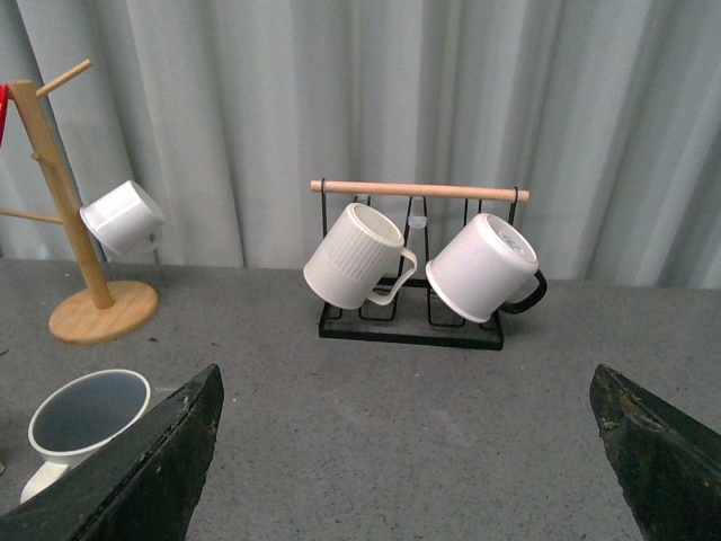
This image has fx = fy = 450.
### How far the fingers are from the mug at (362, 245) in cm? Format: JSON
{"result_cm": 37.5}

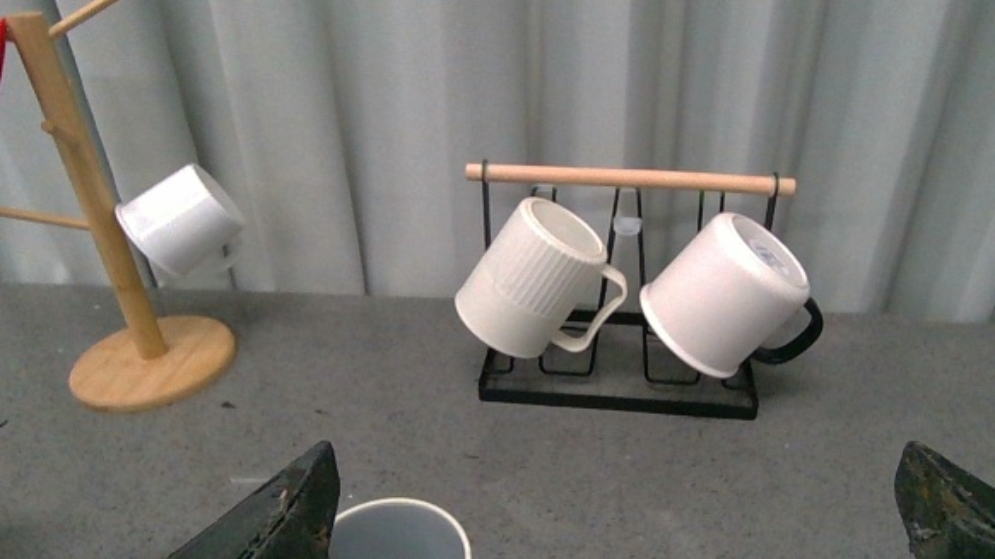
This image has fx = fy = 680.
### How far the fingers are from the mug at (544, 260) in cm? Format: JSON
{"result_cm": 37.6}

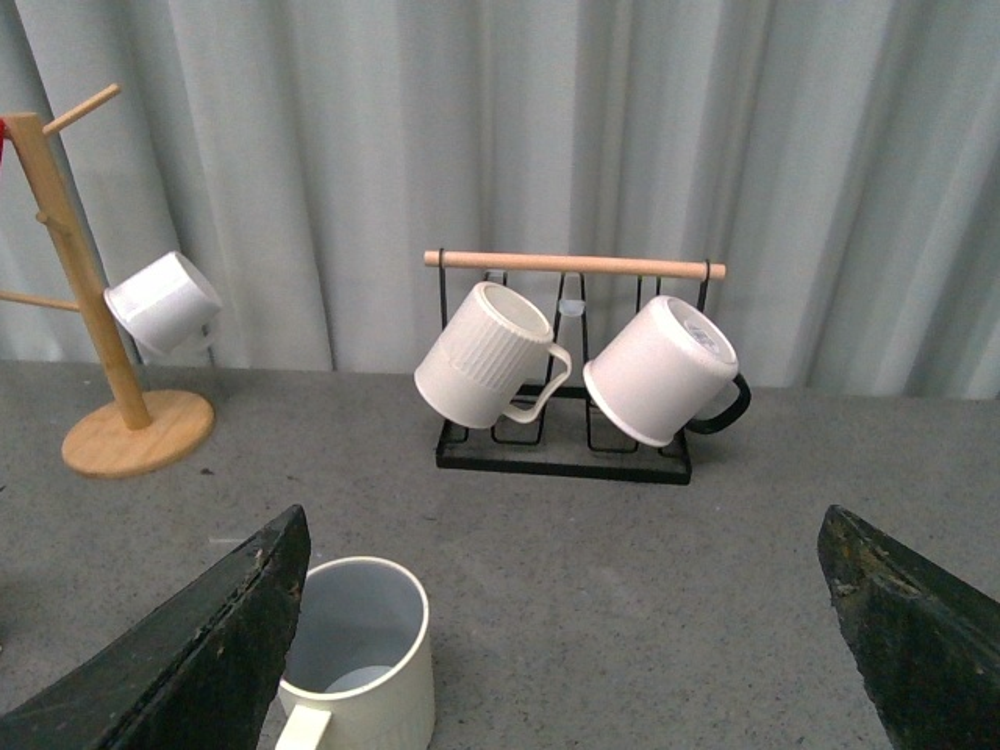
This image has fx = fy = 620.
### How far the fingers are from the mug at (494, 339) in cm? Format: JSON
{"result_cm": 37.8}

